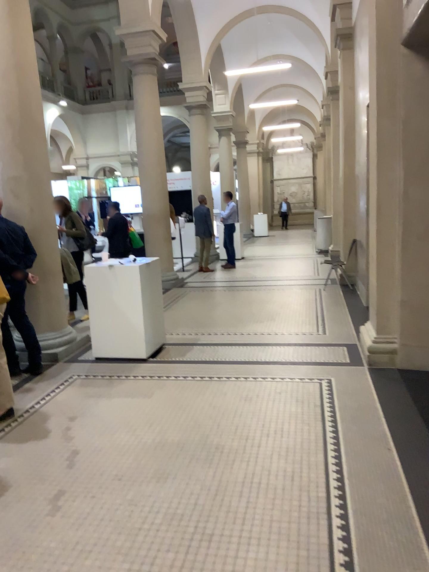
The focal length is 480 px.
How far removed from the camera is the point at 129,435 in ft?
10.7

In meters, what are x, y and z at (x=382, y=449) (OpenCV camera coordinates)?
(1.01, 1.00, 2.88)

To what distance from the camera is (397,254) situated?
4.10 m

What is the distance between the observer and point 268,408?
11.7 ft

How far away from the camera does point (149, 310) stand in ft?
16.4

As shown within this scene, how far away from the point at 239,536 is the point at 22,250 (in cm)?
339

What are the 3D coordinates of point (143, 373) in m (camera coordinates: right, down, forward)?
(-0.69, 0.85, 4.53)

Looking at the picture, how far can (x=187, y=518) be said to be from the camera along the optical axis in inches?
92.8

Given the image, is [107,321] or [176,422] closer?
[176,422]

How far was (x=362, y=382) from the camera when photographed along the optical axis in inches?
155

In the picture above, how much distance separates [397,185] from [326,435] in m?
2.20

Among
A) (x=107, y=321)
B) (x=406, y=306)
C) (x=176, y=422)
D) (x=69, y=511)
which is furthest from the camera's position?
(x=107, y=321)

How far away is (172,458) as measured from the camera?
9.63 feet

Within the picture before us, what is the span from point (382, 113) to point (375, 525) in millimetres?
3183

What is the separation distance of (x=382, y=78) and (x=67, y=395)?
3763 mm

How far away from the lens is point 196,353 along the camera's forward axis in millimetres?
4953

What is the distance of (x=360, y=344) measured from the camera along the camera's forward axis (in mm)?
4773

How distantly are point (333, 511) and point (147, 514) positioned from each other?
3.04 feet

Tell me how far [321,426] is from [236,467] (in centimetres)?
75

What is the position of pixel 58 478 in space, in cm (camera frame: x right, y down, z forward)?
(-92, 114, 280)

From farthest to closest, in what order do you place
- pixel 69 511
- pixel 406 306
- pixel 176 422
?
1. pixel 406 306
2. pixel 176 422
3. pixel 69 511

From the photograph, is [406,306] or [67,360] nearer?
[406,306]
